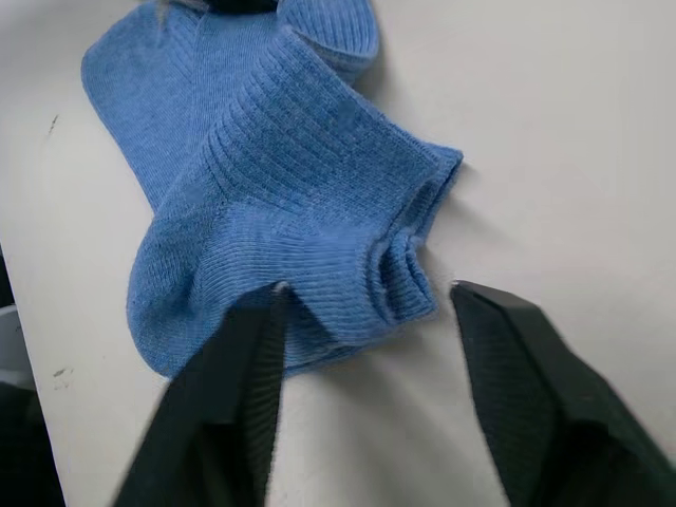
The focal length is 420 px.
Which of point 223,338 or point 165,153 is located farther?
point 165,153

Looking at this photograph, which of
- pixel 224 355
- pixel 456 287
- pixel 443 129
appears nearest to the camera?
pixel 224 355

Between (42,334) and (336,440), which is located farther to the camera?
(42,334)

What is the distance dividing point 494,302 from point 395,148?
0.047 meters

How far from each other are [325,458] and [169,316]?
0.057 metres

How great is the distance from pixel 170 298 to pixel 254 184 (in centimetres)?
4.0

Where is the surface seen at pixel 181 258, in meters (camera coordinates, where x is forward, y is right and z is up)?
(0.118, -0.045, -0.002)

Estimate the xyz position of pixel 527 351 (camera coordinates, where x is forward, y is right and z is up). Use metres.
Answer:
(0.067, 0.031, -0.016)

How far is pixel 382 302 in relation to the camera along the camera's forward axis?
0.297 ft

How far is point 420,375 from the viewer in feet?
0.350

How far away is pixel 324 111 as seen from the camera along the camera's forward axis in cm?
10.4

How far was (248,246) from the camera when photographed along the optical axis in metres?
0.110

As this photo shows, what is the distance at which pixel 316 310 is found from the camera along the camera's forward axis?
0.306 ft

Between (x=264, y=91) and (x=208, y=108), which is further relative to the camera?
(x=208, y=108)

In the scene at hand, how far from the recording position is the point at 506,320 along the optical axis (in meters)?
0.073

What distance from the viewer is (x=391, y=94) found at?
0.455ft

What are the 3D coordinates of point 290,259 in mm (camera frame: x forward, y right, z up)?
(102, -12, -2)

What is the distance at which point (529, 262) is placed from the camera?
0.109 m

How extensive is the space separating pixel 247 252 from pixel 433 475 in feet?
0.235

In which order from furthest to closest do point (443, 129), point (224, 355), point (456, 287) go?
1. point (443, 129)
2. point (456, 287)
3. point (224, 355)

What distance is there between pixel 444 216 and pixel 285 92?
0.055 meters

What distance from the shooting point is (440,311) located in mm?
113

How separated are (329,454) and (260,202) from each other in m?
0.070
